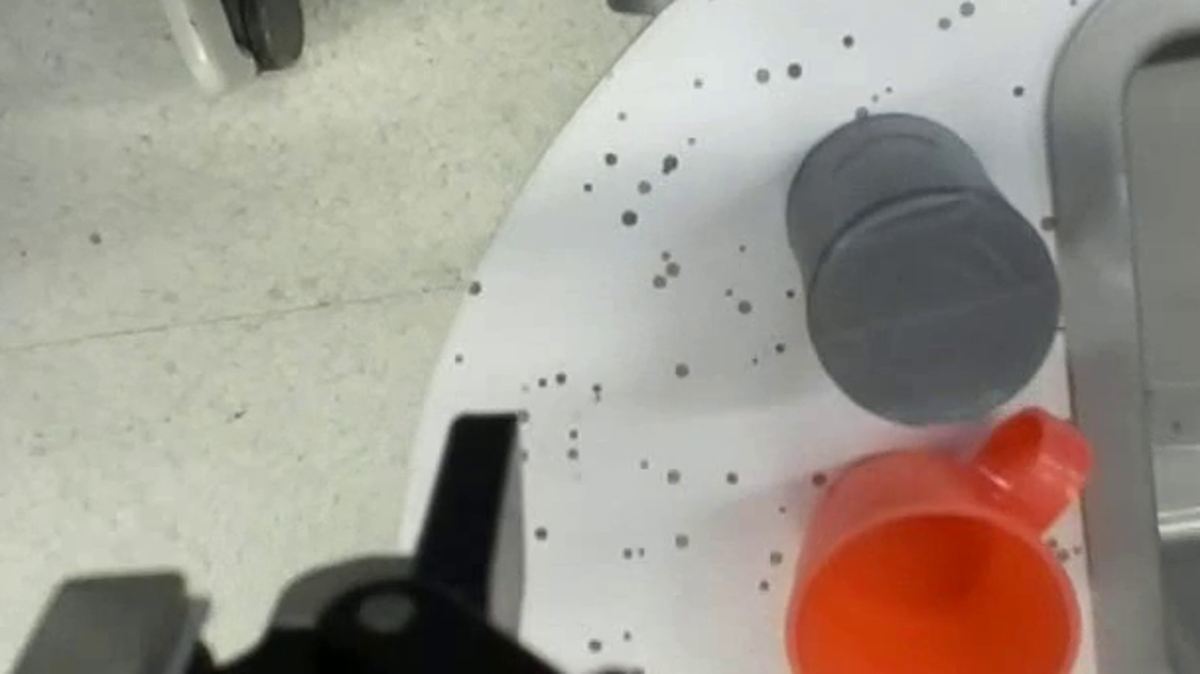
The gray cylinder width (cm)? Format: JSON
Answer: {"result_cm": 4.1}
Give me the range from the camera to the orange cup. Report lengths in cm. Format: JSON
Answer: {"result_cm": 27.8}
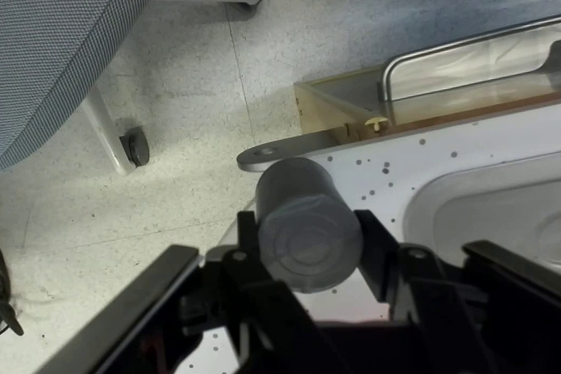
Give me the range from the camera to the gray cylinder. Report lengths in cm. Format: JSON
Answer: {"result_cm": 14.5}
